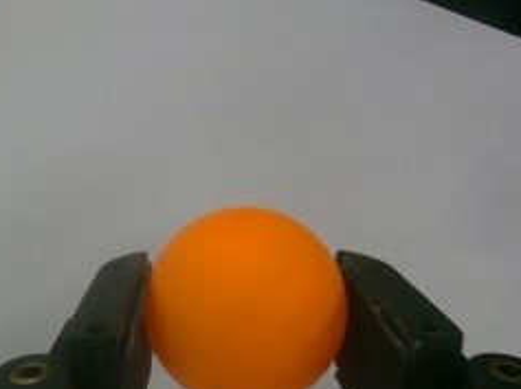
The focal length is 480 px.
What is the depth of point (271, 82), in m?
0.27
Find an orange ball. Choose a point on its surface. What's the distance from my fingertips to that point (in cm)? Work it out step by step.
Where the fingertips would meet: pixel (236, 293), depth ~ 11.4 cm
Orange ball: pixel (245, 289), depth ~ 6.9 cm
Forward = object depth - fingertip depth = 6.9 - 11.4 = -4.5 cm
Right of the fingertips ~ -0.3 cm
Down from the fingertips ~ -0.4 cm
Straight-line distance = sqrt(forward**2 + right**2 + down**2) = sqrt((-4.5)**2 + (-0.3)**2 + (-0.4)**2) = 4.5 cm
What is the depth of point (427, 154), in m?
0.24
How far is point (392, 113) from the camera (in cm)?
26.1
